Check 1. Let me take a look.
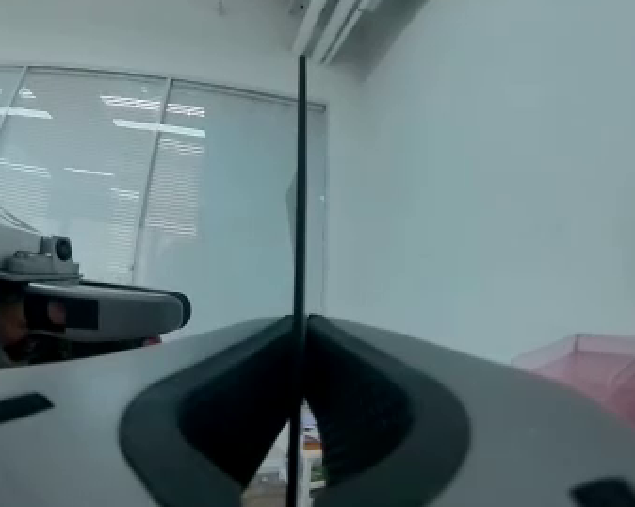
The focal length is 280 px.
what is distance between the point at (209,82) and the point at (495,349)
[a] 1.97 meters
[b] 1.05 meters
a
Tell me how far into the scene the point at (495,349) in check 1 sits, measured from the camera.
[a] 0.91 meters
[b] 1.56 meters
a
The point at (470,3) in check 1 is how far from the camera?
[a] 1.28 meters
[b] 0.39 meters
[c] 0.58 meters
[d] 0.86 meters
d
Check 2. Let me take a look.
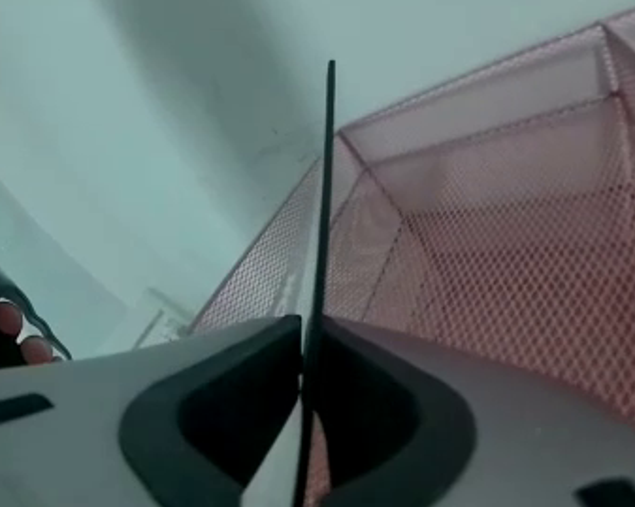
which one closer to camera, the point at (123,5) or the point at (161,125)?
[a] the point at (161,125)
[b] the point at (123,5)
b
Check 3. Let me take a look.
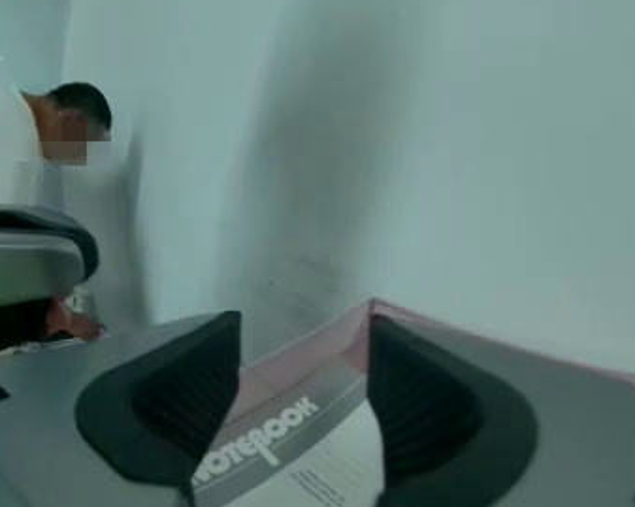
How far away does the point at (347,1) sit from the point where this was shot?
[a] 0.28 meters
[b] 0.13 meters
a
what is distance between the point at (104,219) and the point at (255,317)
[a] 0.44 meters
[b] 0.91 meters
b
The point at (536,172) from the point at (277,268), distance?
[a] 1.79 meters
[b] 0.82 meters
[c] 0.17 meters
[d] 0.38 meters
d
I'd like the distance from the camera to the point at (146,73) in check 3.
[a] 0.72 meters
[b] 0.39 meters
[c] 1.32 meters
a
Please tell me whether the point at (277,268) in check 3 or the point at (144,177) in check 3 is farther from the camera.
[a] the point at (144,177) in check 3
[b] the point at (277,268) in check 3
a
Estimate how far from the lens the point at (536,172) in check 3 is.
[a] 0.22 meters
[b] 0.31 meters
a
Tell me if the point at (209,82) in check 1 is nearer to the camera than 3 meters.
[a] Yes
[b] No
a
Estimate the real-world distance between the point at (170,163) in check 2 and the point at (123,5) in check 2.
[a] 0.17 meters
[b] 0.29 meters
b
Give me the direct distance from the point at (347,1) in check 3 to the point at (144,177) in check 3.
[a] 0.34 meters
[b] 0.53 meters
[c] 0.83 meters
c
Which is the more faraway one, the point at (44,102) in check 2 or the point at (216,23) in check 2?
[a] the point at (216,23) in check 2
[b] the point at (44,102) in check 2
b
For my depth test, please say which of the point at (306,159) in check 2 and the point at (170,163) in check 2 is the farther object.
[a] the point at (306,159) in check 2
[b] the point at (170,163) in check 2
b
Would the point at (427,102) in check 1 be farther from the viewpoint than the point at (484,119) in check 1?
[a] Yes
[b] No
a
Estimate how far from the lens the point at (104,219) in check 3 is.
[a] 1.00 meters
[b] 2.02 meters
a
